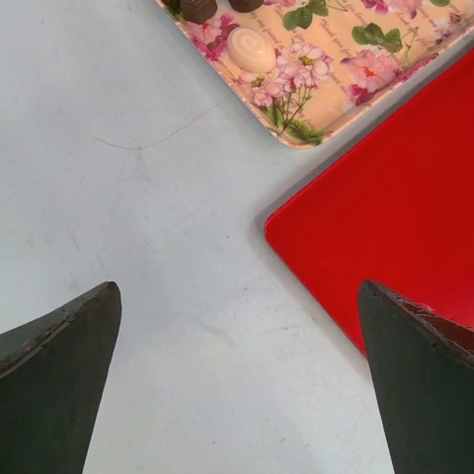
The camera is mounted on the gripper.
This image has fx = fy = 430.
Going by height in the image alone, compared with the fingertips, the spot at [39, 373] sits lower.
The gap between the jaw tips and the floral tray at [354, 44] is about 236 millimetres.
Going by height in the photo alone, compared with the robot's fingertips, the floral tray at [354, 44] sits higher.
